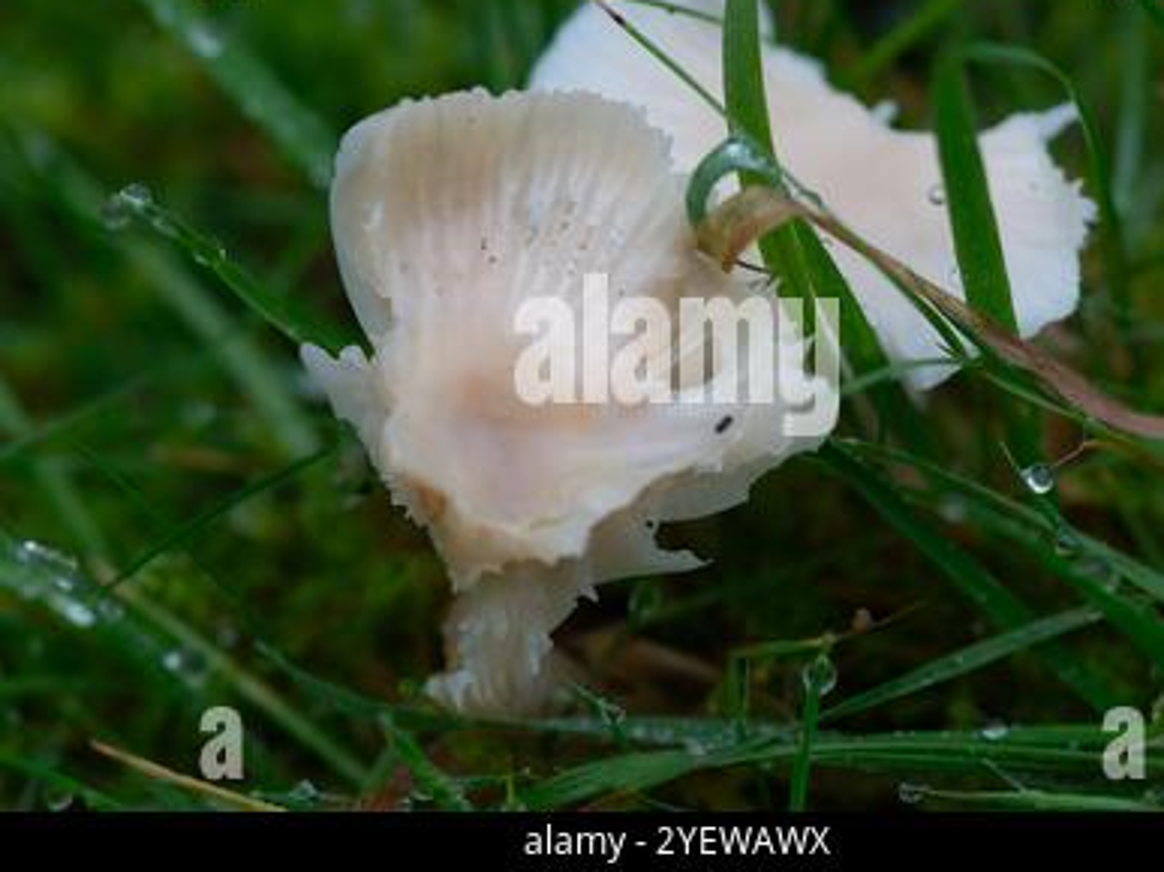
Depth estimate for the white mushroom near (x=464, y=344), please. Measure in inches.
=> 8.2 in
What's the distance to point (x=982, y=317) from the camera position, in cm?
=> 20.9 cm
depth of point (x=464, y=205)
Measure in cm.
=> 21.5 cm
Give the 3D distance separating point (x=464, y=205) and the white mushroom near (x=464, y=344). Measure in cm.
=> 1.3 cm
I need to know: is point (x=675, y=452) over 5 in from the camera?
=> Yes
